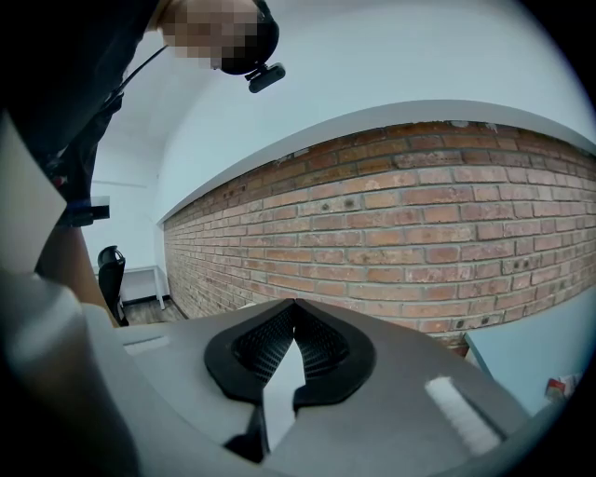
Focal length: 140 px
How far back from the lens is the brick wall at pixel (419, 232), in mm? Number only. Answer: 332
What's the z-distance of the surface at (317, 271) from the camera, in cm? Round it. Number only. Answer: 50
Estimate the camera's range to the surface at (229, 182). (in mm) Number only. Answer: 758
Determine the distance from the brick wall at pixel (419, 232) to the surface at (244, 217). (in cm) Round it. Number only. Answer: 73
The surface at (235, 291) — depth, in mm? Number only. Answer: 761
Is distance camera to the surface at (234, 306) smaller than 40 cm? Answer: no
